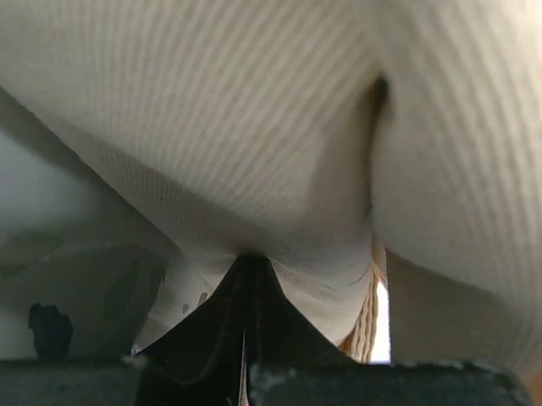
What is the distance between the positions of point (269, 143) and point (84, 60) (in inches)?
1.24

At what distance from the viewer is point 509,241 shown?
2.63 inches

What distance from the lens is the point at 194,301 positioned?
0.145 meters

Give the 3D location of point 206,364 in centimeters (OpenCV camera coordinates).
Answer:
(-1.0, 2.5, 7.1)

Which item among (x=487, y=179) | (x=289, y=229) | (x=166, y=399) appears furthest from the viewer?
(x=289, y=229)

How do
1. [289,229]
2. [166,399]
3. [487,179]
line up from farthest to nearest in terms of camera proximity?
[289,229] → [487,179] → [166,399]

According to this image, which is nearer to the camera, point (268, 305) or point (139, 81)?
point (139, 81)

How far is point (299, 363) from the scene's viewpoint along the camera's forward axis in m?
0.072

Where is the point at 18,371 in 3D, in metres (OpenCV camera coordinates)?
(-0.019, 0.012, 0.034)

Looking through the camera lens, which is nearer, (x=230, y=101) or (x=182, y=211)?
(x=230, y=101)

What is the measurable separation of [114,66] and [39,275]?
4.1cm

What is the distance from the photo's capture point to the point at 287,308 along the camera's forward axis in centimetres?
10.1

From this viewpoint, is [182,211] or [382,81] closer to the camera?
[382,81]

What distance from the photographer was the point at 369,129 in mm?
73

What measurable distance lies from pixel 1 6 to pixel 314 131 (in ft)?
0.161

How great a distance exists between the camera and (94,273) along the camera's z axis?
0.099 m

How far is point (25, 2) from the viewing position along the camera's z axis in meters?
0.064

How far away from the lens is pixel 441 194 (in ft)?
0.222

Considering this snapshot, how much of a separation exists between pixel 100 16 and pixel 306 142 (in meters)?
0.035

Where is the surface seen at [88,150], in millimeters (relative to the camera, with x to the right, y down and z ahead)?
(-37, -11, 92)

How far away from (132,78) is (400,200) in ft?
0.156

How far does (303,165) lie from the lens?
77 mm
